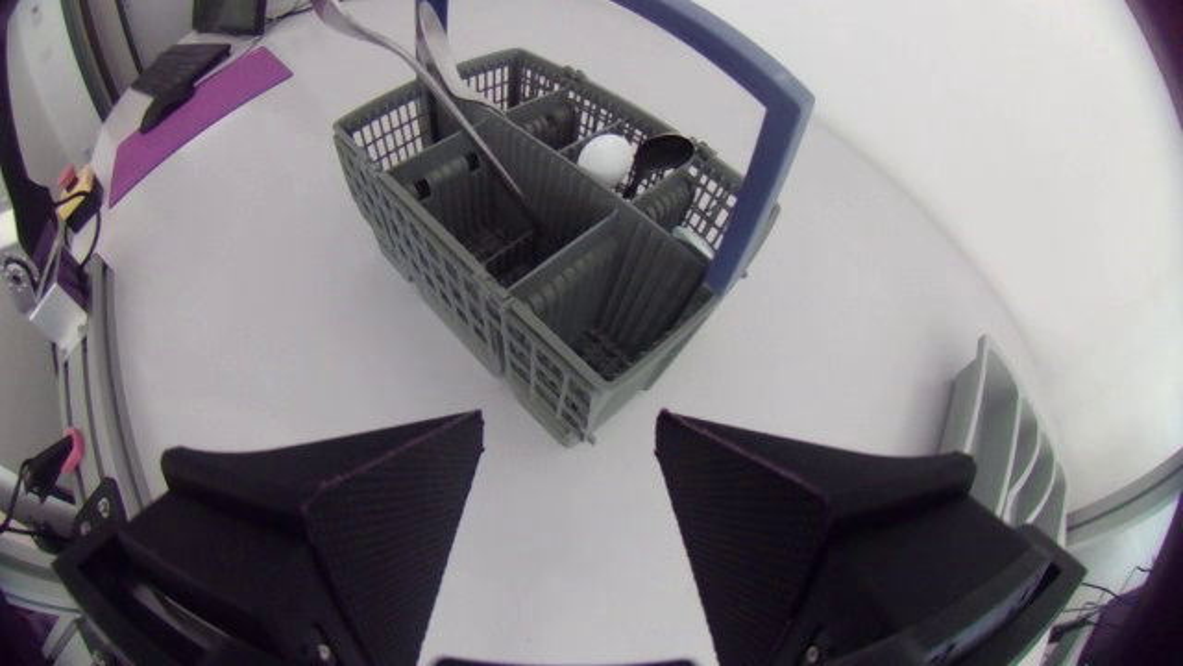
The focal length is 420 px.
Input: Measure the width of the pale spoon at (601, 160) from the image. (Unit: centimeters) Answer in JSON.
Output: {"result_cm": 2.3}
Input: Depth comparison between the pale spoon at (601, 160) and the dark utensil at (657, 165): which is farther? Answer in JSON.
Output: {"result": "dark utensil"}
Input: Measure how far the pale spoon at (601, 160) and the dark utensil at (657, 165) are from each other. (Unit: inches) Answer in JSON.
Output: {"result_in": 2.0}
